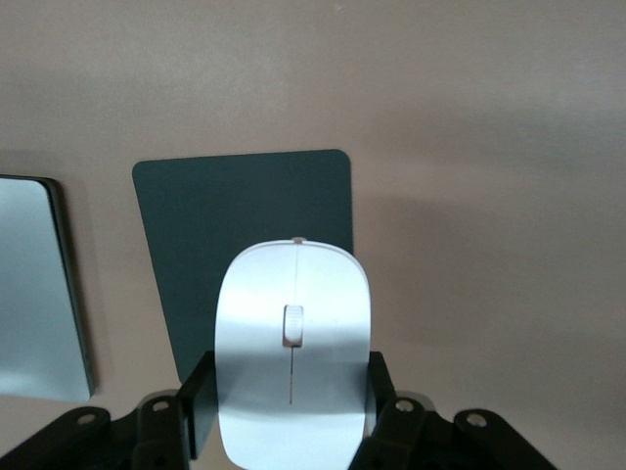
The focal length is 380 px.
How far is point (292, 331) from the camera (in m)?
0.13
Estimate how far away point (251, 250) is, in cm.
13.4
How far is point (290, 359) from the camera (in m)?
0.14
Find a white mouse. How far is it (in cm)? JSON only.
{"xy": [291, 322], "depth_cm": 13.3}
